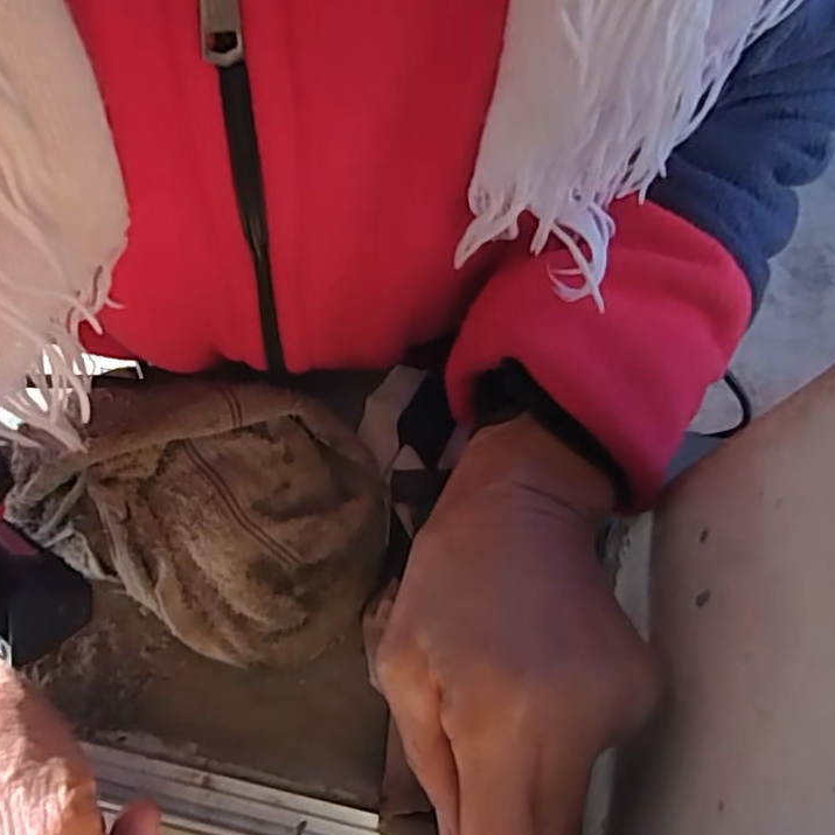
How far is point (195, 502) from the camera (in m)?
0.28
